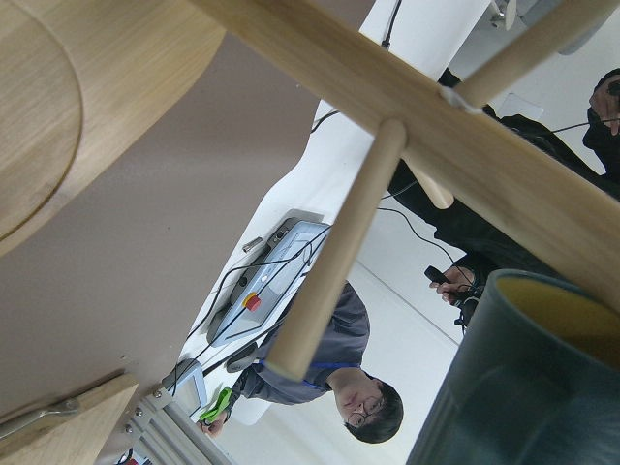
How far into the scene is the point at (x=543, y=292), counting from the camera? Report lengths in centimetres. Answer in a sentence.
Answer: Measured from the camera, the point at (x=543, y=292) is 12.6 cm away.
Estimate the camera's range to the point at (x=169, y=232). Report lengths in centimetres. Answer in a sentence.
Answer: The depth of the point at (x=169, y=232) is 32.2 cm.
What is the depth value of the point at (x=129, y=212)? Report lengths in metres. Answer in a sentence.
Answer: From the lens, the point at (x=129, y=212) is about 0.271 m away.
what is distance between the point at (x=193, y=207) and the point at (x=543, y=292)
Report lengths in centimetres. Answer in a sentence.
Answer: The point at (x=193, y=207) and the point at (x=543, y=292) are 25.2 cm apart.
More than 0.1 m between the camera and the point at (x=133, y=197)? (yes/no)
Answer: Yes
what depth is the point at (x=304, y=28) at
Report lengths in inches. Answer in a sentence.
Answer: The range from the camera to the point at (x=304, y=28) is 5.6 in.
